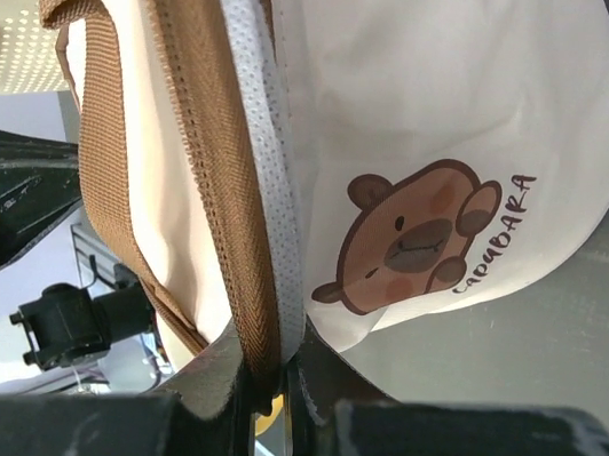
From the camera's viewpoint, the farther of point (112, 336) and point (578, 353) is point (112, 336).
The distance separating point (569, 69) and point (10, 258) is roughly ten inches.
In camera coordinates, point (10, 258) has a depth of eight inches.
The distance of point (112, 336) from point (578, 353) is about nineteen inches.
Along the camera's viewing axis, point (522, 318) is nine inches out.
